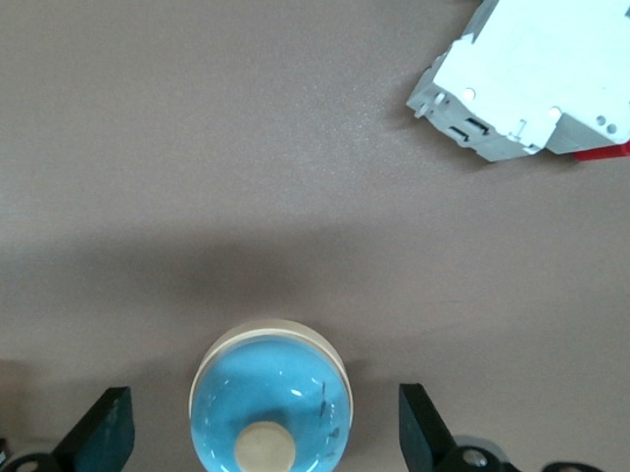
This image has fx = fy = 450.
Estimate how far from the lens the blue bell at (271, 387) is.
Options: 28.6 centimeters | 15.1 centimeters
15.1 centimeters
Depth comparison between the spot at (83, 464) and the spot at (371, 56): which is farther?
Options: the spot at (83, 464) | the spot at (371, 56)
the spot at (371, 56)
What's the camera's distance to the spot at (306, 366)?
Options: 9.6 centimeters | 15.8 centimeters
15.8 centimeters
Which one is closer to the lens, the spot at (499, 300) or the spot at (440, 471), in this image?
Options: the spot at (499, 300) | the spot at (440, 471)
the spot at (440, 471)
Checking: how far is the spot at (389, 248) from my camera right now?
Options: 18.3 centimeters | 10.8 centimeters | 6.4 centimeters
18.3 centimeters
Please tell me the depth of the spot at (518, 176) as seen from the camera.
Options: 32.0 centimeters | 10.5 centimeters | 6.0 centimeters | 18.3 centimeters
18.3 centimeters
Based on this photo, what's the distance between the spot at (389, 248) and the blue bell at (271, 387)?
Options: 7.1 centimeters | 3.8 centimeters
7.1 centimeters
